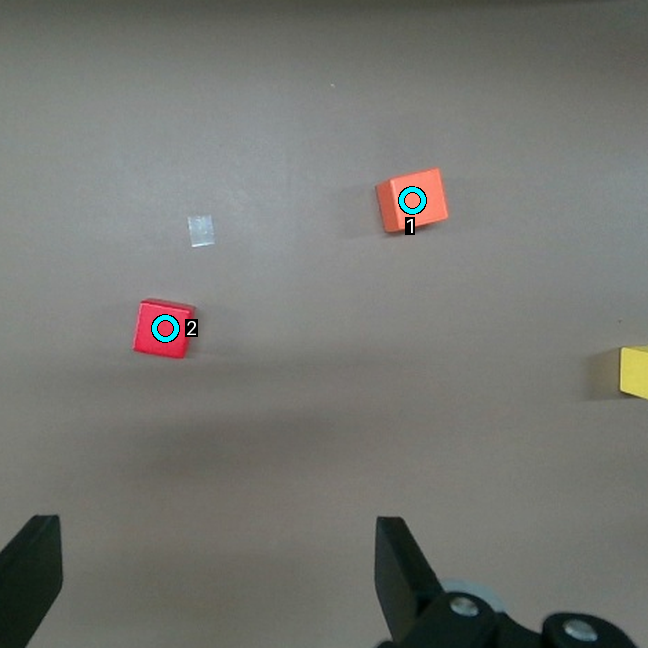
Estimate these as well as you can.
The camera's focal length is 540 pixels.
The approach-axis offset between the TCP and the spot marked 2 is 347 mm.
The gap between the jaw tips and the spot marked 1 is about 421 mm.
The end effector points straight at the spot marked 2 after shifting 75 mm left and 30 mm up.
